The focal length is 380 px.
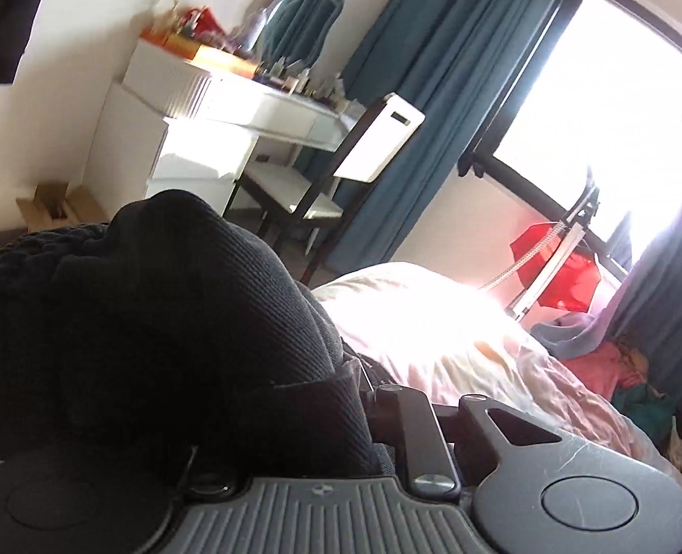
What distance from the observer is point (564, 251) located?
1.165 metres

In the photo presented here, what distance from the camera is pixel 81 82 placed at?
89.0 cm

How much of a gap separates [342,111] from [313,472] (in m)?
1.737

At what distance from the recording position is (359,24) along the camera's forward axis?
5.611 ft

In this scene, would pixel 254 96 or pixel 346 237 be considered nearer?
pixel 254 96

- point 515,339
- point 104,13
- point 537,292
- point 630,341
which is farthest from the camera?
point 630,341

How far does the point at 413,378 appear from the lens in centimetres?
45.7

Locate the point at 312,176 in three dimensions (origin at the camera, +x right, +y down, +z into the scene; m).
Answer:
(-0.153, -0.546, 2.031)

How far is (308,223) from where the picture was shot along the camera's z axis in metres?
1.470

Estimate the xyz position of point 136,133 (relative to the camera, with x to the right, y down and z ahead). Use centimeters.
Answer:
(-59.0, -42.2, 95.0)

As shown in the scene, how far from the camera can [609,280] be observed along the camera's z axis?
152.5 centimetres

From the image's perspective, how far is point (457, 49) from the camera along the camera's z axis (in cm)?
162.2

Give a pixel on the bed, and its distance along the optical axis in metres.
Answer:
[447, 333], 0.582 metres

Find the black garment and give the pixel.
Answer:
[139,333]

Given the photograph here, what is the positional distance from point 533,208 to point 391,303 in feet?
4.853

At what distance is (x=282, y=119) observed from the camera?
1220mm

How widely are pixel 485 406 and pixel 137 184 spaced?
3.691ft

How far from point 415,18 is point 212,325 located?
2157mm
